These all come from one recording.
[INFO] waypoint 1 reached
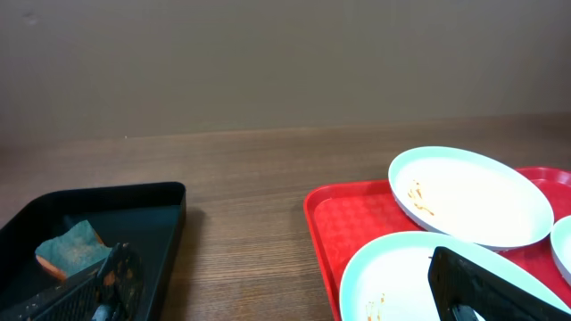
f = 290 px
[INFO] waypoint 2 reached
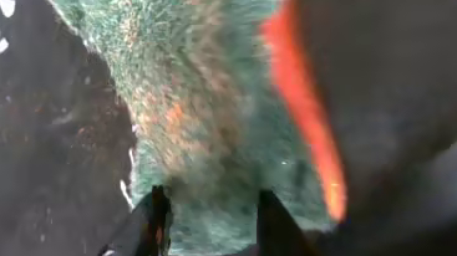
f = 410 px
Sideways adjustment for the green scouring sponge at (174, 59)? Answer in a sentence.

The left/right gap between the gripper fingers and the green scouring sponge at (174, 59) measures 0.8 centimetres left.

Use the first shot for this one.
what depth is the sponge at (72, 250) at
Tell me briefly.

The sponge at (72, 250) is at a depth of 28.1 centimetres.

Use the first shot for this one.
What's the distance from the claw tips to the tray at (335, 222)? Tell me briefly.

Distance from the fingertips to the tray at (335, 222): 27.0 centimetres.

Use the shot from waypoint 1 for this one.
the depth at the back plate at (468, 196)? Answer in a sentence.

The estimated depth of the back plate at (468, 196) from the camera is 38.0 centimetres.

